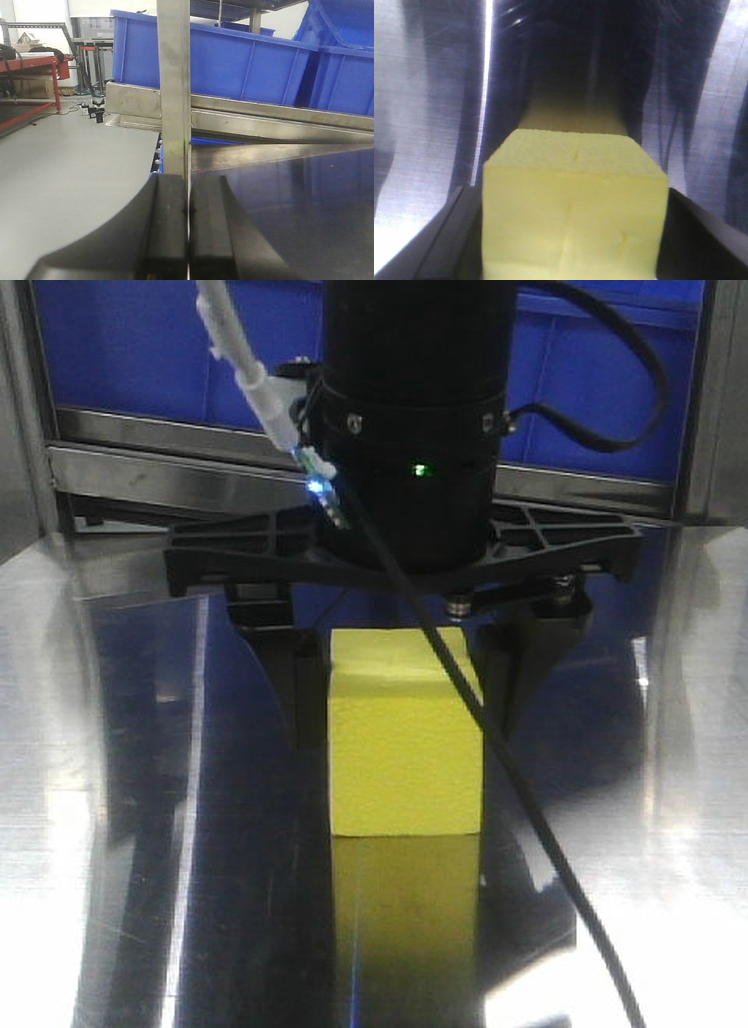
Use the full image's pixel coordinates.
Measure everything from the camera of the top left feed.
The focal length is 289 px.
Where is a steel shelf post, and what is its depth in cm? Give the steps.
Pixel: (174, 87)
Edge pixels: (161, 91), (190, 90)
Apparent size = √((190 - 161)² + (91 - 90)²) = 29 px
Real size ≈ 6.0 cm
Depth = focal length · real size / apparent size = 289 · 6.0 / 29 = 59.8 cm
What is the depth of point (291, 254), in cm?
29.0
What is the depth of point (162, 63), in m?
0.58
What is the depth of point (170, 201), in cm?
9.6
